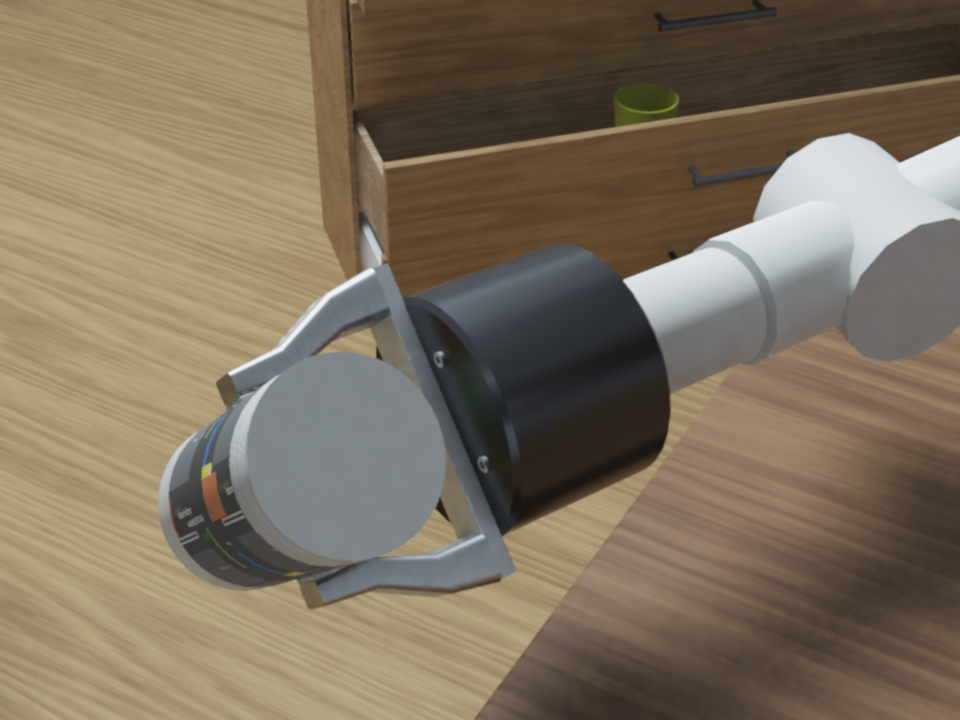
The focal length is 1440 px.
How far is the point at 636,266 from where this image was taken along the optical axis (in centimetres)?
172.2

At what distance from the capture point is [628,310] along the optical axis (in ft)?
1.438

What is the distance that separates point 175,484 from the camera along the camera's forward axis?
0.412 meters

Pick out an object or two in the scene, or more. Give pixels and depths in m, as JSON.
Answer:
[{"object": "bottle", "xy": [305, 475], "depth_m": 0.352}]

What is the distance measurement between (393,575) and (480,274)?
0.097m

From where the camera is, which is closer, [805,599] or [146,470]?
[805,599]

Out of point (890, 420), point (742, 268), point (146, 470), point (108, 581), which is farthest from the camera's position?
point (146, 470)

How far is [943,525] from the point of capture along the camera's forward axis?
0.556m

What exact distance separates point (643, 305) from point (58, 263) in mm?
1495

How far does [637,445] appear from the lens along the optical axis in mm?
444

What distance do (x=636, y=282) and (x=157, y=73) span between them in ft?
6.328

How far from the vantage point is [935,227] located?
0.497 meters

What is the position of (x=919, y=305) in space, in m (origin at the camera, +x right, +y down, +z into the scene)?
(0.158, -0.020, 0.517)

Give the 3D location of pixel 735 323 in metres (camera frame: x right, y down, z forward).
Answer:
(0.085, -0.012, 0.479)

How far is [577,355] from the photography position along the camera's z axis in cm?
42.6

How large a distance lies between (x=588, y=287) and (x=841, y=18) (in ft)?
4.567

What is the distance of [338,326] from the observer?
1.408 feet

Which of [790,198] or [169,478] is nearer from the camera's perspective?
[169,478]
